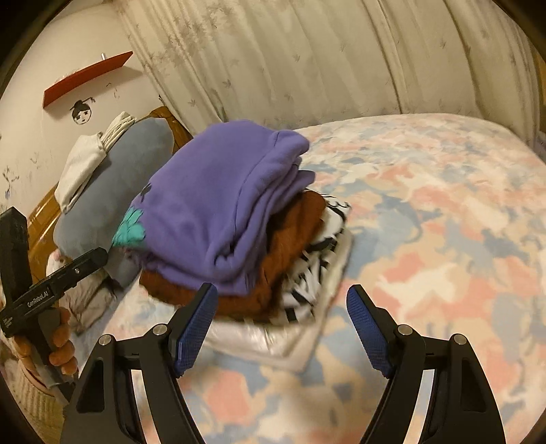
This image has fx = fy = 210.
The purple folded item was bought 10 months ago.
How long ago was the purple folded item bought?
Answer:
The purple folded item was bought 10 months ago.
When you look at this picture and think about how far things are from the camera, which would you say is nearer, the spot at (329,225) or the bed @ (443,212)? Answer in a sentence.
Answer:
I'd say the spot at (329,225).
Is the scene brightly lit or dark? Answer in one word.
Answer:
Bright
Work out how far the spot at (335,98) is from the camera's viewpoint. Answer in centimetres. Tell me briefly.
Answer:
Depth: 107.9 centimetres.
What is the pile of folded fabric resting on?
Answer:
A bed with a patterned sheet
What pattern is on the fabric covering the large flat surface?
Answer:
It has a soft, blotchy pattern in pale blue, white and peach.
